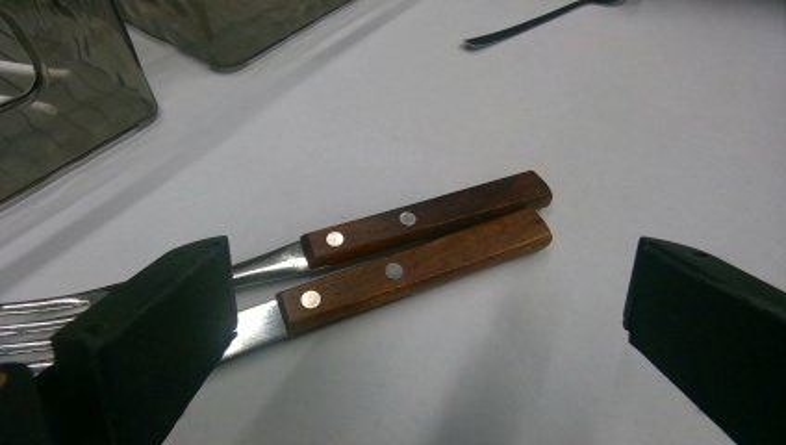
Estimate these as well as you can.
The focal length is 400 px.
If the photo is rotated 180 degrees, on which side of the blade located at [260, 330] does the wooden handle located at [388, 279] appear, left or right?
Left.

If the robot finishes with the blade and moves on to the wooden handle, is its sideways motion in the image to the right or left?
Right.

